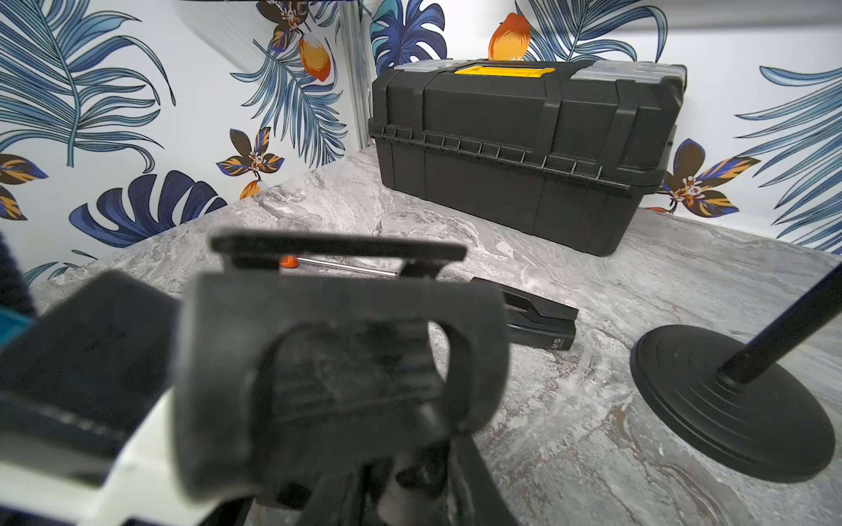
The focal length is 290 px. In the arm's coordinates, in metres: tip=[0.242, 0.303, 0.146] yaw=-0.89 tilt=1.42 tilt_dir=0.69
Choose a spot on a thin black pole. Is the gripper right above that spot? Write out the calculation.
Thin black pole: pixel (750, 364)
Spot straight below the gripper: (410, 425)
Offset right in the image ~ 0.242 m
Offset up in the image ~ 0.086 m
Image right, in the arm's axes = (cos(yaw), sin(yaw)) = (cos(-0.89), sin(-0.89)) = (0.629, -0.777)
Image up, in the arm's axes = (-sin(yaw), cos(yaw)) = (0.777, 0.629)
Move = offset right * image right + offset up * image up = 0.242 * (0.629, -0.777) + 0.086 * (0.777, 0.629) = (0.219, -0.134) m
Goal = tip + move = (0.242, 0.303) + (0.219, -0.134) = (0.461, 0.169) m
Distance to move = sqrt(0.219**2 + (-0.134)**2) = 0.257 m
Lined up (within 0.02 m)? 0.257 >= 0.02, so no
